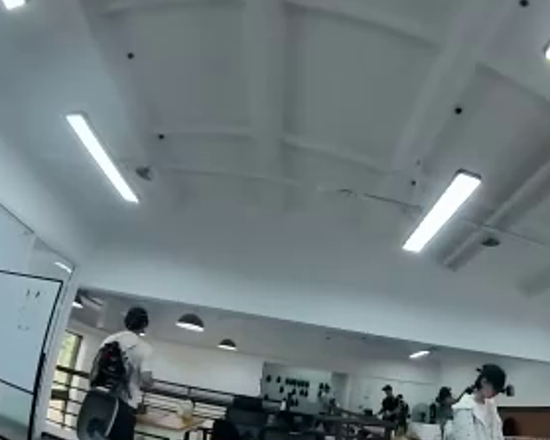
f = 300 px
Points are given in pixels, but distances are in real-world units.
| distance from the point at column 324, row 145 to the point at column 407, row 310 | 2.6 m. |
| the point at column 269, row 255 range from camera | 4.5 m. |
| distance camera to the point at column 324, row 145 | 3.6 m. |
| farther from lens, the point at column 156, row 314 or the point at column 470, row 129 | The point at column 156, row 314. |
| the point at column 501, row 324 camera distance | 3.7 m. |
